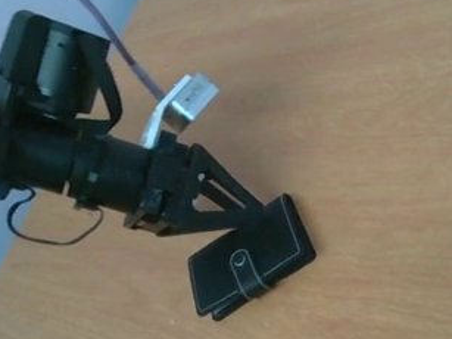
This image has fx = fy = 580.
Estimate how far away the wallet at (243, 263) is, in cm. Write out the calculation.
Physical span ≈ 10.9 cm
Edges: (195, 297), (302, 223)
Span in the image = √((302 − 195)² + (297 − 223)²) = 130 px
Distance = focal length × physical span ÷ span in the image = 580 × 10.9 ÷ 130 = 48.6 cm
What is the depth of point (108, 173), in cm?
42.7
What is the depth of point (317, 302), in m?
0.436
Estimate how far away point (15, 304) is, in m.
0.706
